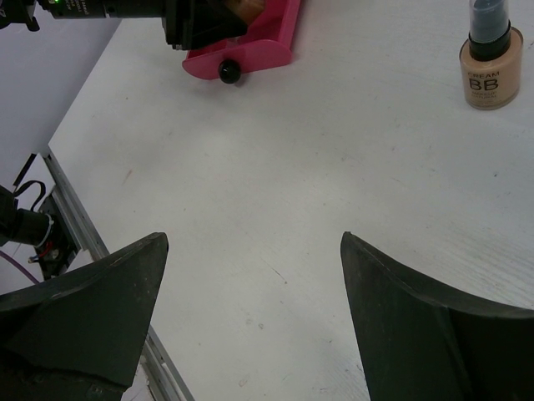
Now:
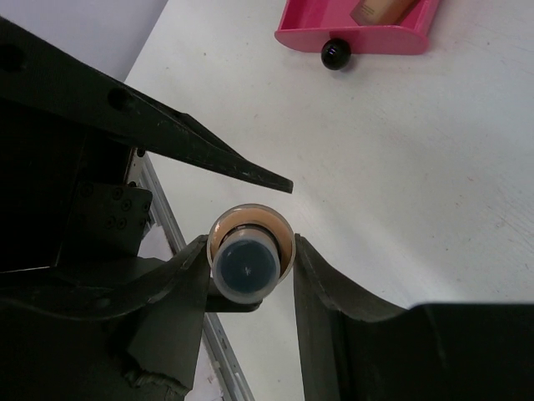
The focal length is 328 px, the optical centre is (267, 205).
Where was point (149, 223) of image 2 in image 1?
[74, 250]
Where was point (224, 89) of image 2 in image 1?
[145, 121]
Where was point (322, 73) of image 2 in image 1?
[222, 92]
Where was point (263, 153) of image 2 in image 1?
[179, 161]
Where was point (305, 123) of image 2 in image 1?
[212, 129]
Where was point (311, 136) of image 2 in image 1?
[217, 138]
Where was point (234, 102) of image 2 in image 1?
[153, 128]
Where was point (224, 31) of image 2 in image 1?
[144, 78]
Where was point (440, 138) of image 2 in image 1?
[308, 114]
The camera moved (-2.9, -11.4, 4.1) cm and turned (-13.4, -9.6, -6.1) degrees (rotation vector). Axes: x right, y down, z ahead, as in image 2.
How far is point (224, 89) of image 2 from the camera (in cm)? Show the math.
In image 1: (145, 121)
Lens distortion: small
With the camera's turn undone = (145, 121) rotated by (13.4, 9.6, 6.1) degrees = (210, 28)
Parallax in y = 28 - 89 = -61 px
Pixels from centre = 28 - 205 = -177 px
Depth = (focal length × move down - pixels from centre × move ahead) / parallax = (328 × (-11.4) - (-177) × 4.1) / (-61) = (-3739.2 - (-725.7)) / (-61) = -3013.5 / (-61) = 49.4 cm
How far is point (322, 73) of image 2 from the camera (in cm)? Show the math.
In image 1: (222, 92)
Lens distortion: small
With the camera's turn undone = (222, 92) rotated by (13.4, 9.6, 6.1) degrees = (293, -4)
Parallax in y = -4 - 73 = -77 px
Pixels from centre = -4 - 205 = -209 px
Depth = (focal length × move down - pixels from centre × move ahead) / parallax = (328 × (-11.4) - (-209) × 4.1) / (-77) = (-3739.2 - (-856.9)) / (-77) = -2882.3 / (-77) = 37.4 cm
